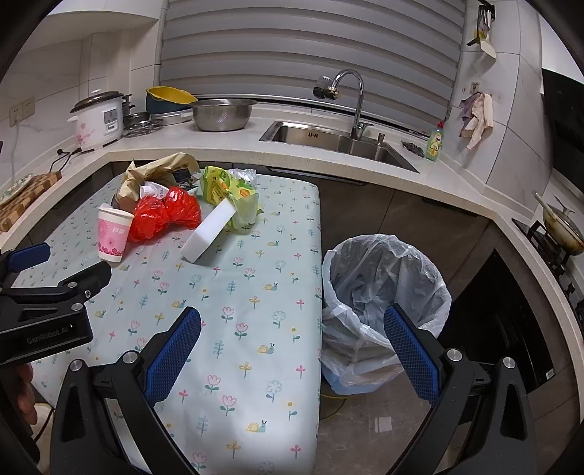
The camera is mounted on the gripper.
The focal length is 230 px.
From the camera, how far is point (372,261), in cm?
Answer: 48.3
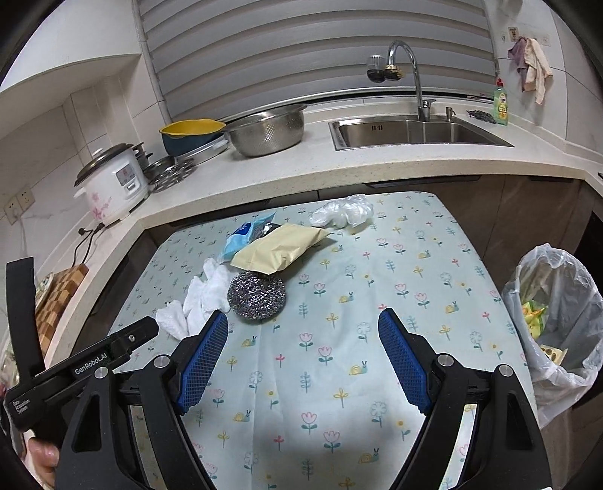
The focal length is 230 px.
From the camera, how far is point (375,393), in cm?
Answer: 19.4
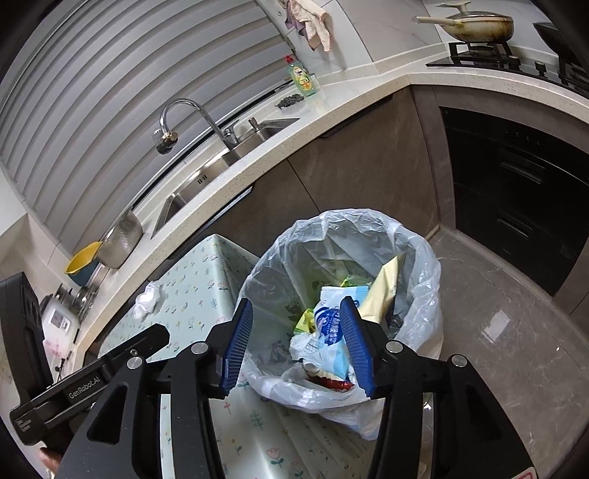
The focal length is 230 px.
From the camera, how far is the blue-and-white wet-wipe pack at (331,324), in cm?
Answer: 29.7
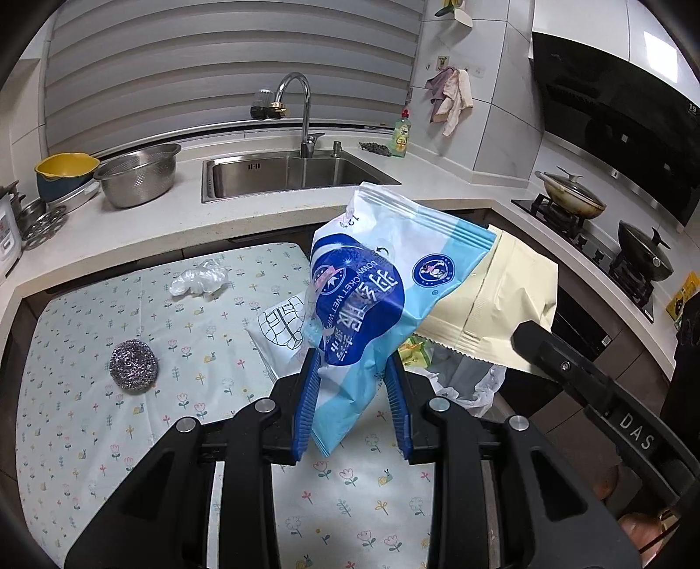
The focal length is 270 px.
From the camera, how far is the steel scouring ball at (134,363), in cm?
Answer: 26.2
